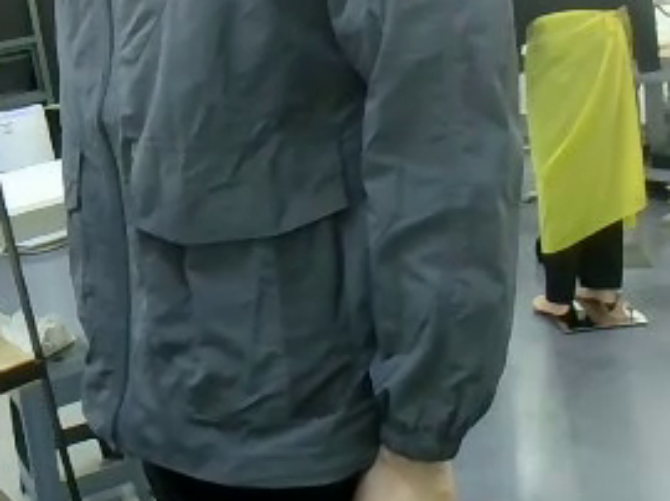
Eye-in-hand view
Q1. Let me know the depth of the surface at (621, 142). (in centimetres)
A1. About 292.8 centimetres

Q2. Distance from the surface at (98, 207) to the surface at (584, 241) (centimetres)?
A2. About 263.1 centimetres

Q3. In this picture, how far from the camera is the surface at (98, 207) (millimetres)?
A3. About 743 millimetres

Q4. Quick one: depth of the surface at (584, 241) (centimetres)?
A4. About 313.5 centimetres

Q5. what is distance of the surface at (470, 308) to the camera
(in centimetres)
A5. About 56.6 centimetres

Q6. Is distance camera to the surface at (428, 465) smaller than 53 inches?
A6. Yes

